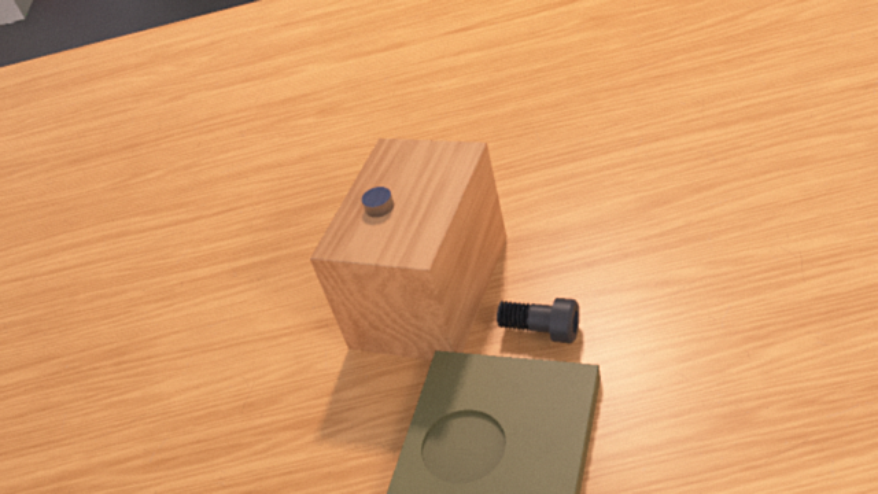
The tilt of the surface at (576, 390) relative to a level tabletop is 0°.
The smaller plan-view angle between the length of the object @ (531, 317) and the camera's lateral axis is 18°.
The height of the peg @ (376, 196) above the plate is 0.8 centimetres.
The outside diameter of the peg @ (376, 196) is 1.7 centimetres.
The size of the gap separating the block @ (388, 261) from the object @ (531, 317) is 1.9 centimetres.
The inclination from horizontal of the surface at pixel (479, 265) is 90°.
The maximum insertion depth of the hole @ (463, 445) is 0.3 centimetres.
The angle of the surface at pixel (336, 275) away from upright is 0°.
